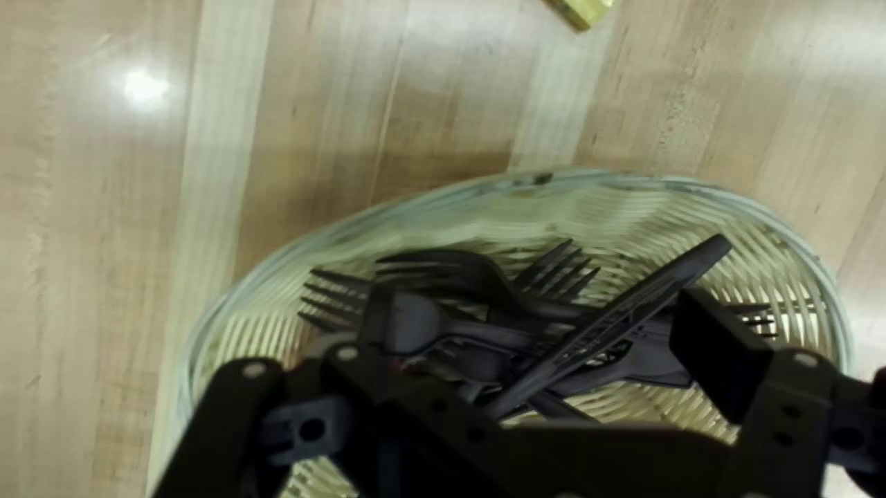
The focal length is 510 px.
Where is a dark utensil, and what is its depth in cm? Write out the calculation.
Pixel: (632, 308)
Edges: (598, 312), (617, 341)
Size in pixels = sqrt((617 - 598)**2 + (341 - 312)**2) = 35 px
Actual size ~ 1.3 cm
Distance = focal length * actual size / size in pixels = 510 * 1.3 / 35 = 18.9 cm
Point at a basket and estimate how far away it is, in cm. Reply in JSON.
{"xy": [635, 218], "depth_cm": 18.9}
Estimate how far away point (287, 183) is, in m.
0.219
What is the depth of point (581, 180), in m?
0.165
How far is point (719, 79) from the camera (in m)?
0.209
